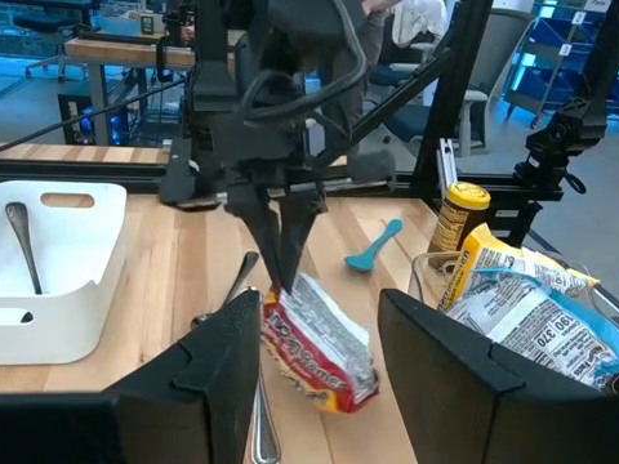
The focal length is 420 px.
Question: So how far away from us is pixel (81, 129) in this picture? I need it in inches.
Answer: about 87.8 inches

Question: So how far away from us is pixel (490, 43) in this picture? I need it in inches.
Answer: about 88.2 inches

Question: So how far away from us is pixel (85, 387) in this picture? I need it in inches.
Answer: about 13.0 inches

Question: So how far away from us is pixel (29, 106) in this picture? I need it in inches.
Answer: about 130.8 inches

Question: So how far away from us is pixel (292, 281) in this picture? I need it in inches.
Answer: about 12.5 inches

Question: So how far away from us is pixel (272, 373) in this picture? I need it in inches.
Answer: about 14.6 inches

